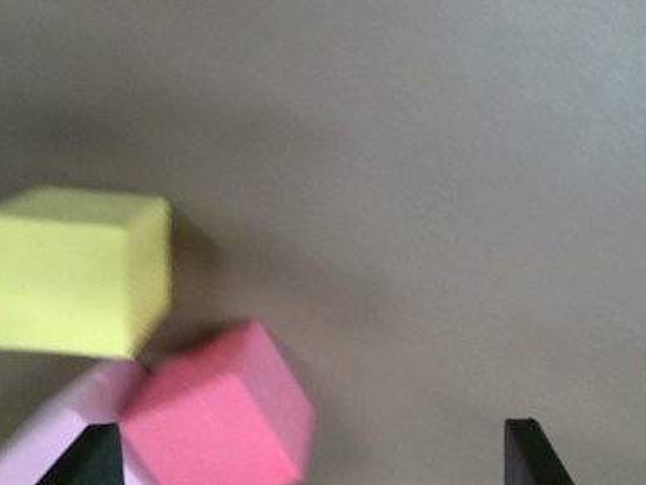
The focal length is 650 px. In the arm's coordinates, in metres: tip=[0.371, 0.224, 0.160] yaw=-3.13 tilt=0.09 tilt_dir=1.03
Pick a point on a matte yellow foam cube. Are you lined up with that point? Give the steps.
Matte yellow foam cube: pixel (72, 260)
Going straight down, the gripper lands at: (348, 247)
Gap right in the picture ≈ -0.113 m
Gap up in the picture ≈ 0.012 m
Picture right, in the arm's axes = (cos(yaw), sin(yaw)) = (cos(-3.13), sin(-3.13)) = (-1.000, -0.012)
Picture up, in the arm's axes = (-sin(yaw), cos(yaw)) = (0.012, -1.000)
Move = gap right × picture right + gap up × picture up = -0.113 × (-1.000, -0.012) + 0.012 × (0.012, -1.000) = (0.113, -0.011) m
New position = tip + move = (0.371, 0.224) + (0.113, -0.011) = (0.484, 0.213) m
Length of the move = √(0.113² + (-0.011)²) = 0.114 m
Lined up (within 0.02 m)? 0.114 ≥ 0.02, so no
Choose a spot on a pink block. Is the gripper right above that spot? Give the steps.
Pink block: pixel (217, 425)
Going straight down, the gripper lands at: (348, 247)
Gap right in the picture ≈ -0.057 m
Gap up in the picture ≈ -0.064 m
Picture right, in the arm's axes = (cos(yaw), sin(yaw)) = (cos(-3.13), sin(-3.13)) = (-1.000, -0.012)
Picture up, in the arm's axes = (-sin(yaw), cos(yaw)) = (0.012, -1.000)
Move = gap right × picture right + gap up × picture up = -0.057 × (-1.000, -0.012) + (-0.064) × (0.012, -1.000) = (0.056, 0.065) m
New position = tip + move = (0.371, 0.224) + (0.056, 0.065) = (0.427, 0.289) m
Length of the move = √(0.056² + 0.065²) = 0.086 m
Lined up (within 0.02 m)? 0.086 ≥ 0.02, so no
